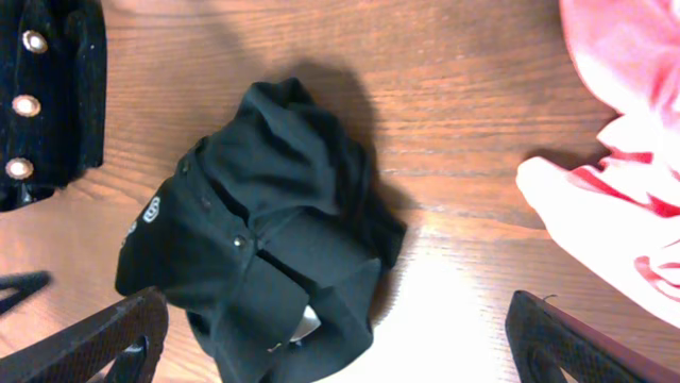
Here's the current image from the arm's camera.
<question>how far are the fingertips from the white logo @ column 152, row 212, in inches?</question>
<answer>10.0 in</answer>
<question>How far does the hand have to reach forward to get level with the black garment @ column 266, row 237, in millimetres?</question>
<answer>144 mm</answer>
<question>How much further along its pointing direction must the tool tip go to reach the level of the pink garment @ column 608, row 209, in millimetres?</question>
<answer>103 mm</answer>
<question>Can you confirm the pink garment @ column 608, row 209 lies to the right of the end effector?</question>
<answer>Yes</answer>
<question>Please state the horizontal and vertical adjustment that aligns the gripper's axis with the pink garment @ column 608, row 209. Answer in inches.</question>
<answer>Right: 6.1 in, down: 0.8 in</answer>
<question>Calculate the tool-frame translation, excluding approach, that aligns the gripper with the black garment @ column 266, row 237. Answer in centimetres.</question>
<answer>Left: 5.3 cm, down: 6.6 cm</answer>
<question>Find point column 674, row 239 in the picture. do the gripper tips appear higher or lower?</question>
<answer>Lower</answer>
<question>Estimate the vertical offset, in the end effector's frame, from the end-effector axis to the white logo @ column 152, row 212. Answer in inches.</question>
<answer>Down: 2.7 in</answer>
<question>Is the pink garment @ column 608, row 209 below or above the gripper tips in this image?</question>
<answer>Above</answer>
